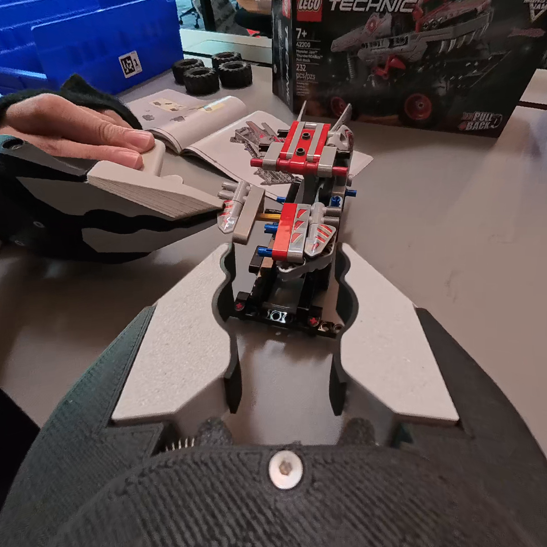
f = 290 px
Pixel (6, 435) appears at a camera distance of 174 millimetres.
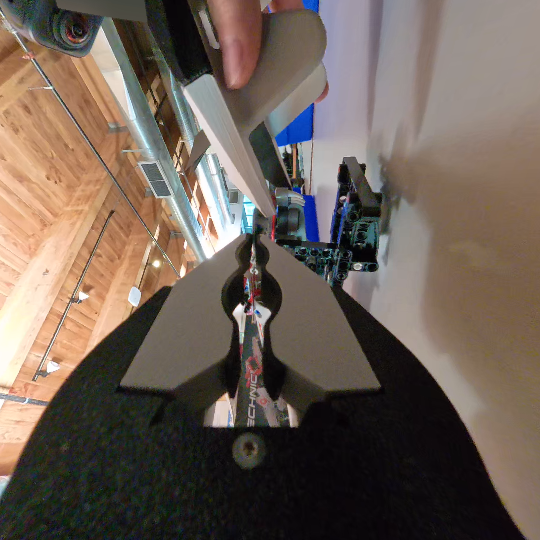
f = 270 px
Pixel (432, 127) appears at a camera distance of 108 millimetres.
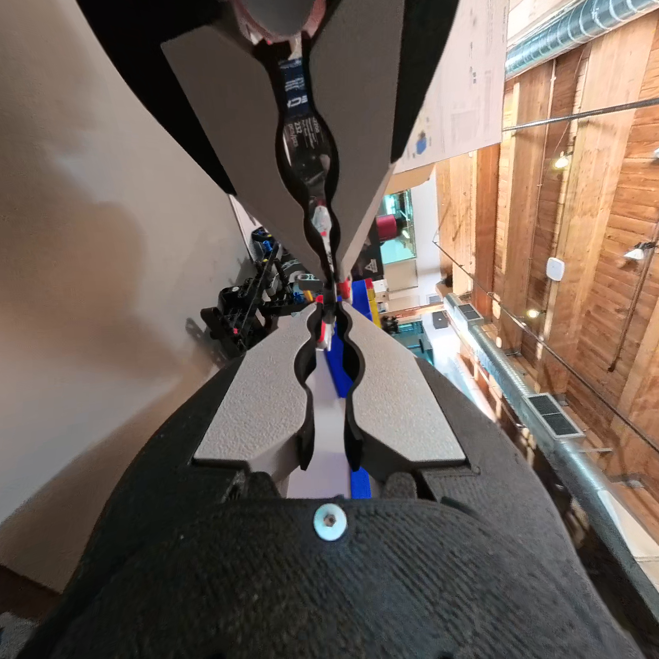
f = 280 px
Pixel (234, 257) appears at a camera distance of 236 millimetres.
